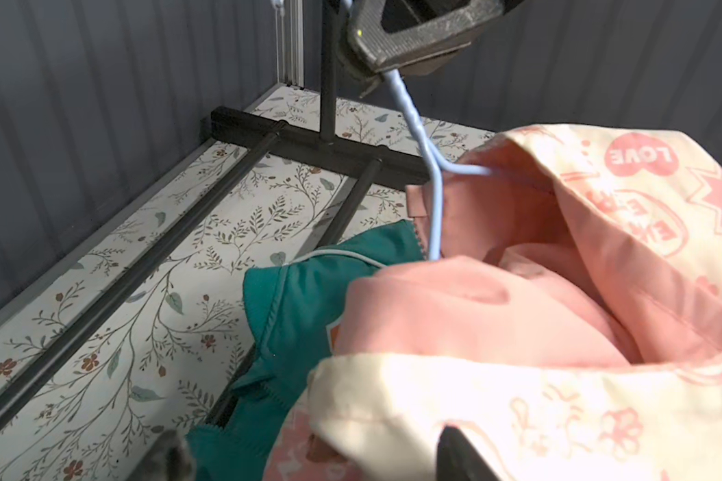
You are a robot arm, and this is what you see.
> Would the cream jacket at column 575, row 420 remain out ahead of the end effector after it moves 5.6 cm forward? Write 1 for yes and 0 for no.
0
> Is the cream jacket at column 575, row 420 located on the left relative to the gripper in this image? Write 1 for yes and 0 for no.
0
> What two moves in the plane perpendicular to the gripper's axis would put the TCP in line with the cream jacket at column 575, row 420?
right: 7.6 cm, down: 2.5 cm
